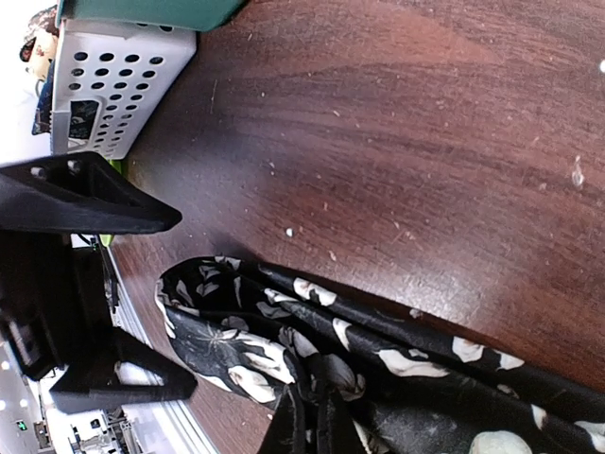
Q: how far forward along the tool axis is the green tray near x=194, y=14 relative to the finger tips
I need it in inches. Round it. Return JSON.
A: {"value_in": 3}
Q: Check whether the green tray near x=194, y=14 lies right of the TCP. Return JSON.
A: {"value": false}
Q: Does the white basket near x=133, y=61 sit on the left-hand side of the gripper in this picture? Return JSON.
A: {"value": true}
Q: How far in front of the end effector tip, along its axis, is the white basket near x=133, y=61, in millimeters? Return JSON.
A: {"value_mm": 114}
